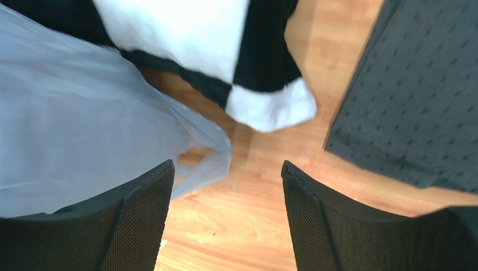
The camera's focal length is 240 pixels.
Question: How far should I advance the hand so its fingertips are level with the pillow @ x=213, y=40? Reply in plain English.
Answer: In the gripper's forward direction, the gap from the tips to the pillow @ x=213, y=40 measures 132 mm.

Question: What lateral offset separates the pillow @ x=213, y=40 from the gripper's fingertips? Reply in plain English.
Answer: The TCP must translate sideways to align with the pillow @ x=213, y=40, by 17 mm to the left.

